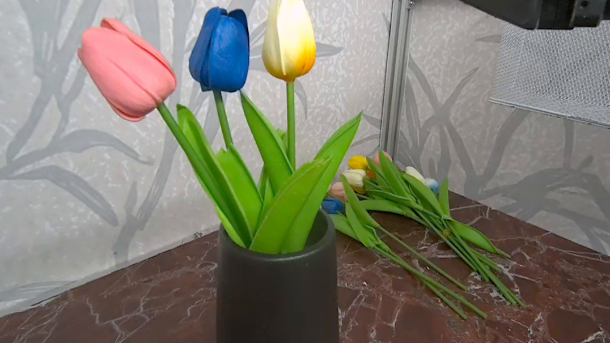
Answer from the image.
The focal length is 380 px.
Question: The black vase is the target. Which way does the pink tulip at pixel (132, 73) have to move in the image to reach it, right or left?
Answer: Right.

Question: Judging by the image, which way, down or up, should the leaf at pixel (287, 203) go to reach the pink tulip at pixel (132, 73)?
Answer: Up.

Question: Is the blue tulip at pixel (219, 55) narrow enough relative to a 70mm gripper opening? (Y/N)
Answer: Y.

Question: To get to the pink tulip at pixel (132, 73) in this view, which way must the leaf slide, left or right?
Answer: Left.

Question: To be placed on the leaf, does the blue tulip at pixel (219, 55) have to go down or up in the frame?
Answer: Down.

Question: Down or up in the picture: which way must the pink tulip at pixel (132, 73) go to end up at the black vase?
Answer: Down.

